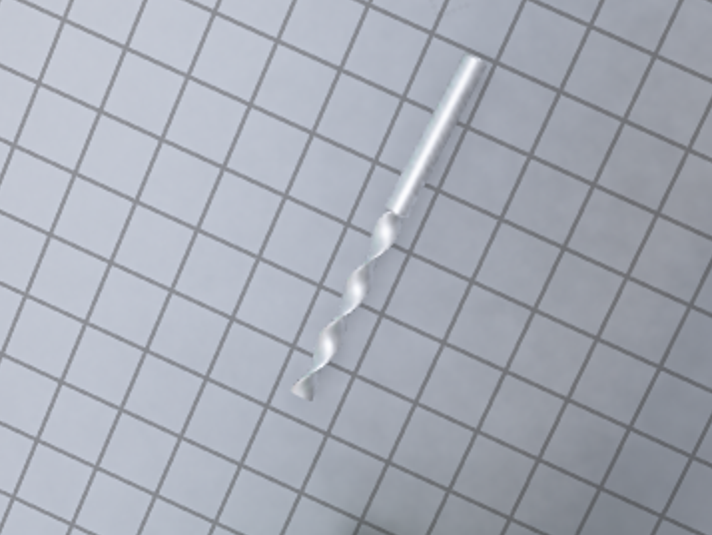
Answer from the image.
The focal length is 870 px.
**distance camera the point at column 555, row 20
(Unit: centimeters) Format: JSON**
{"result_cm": 12.5}

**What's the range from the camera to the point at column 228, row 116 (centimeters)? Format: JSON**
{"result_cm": 13.3}

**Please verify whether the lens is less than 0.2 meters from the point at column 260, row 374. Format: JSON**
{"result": true}

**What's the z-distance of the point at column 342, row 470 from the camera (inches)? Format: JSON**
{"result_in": 5.4}

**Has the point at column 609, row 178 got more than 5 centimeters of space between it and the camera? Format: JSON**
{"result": true}

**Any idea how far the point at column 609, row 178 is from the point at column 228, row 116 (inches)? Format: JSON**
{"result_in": 2.3}

